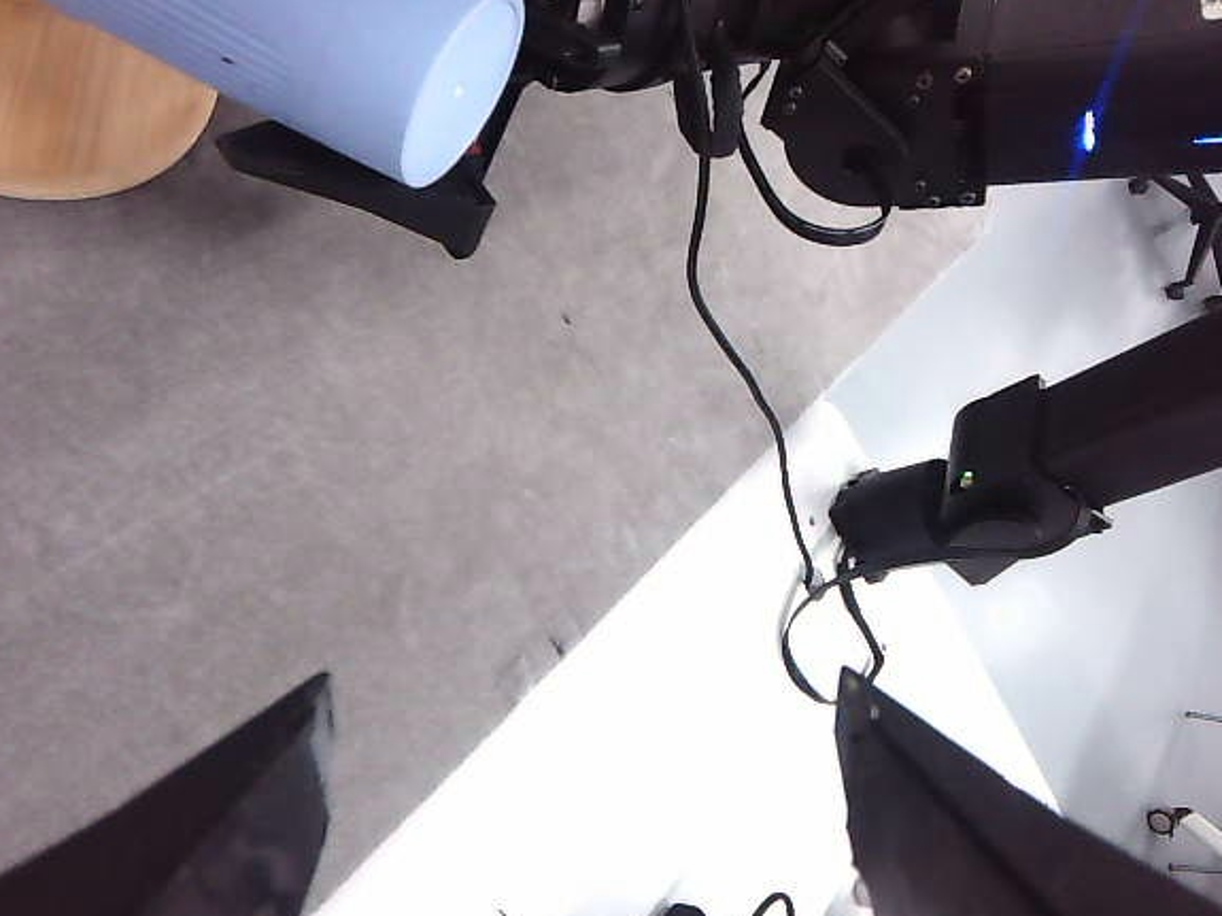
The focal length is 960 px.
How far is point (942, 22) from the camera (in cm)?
30.7
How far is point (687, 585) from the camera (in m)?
0.50
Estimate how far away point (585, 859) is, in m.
0.42
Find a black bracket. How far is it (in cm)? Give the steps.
Location: (985, 496)
Edge pixels: (1012, 386), (1078, 538)
Span in pixels = √((1078 − 1012)² + (538 − 386)²) = 166 px
Physical span ≈ 8.6 cm
Distance = focal length × physical span / span in pixels = 960 × 8.6 / 166 = 49.7 cm
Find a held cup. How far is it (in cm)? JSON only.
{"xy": [285, 49], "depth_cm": 23.8}
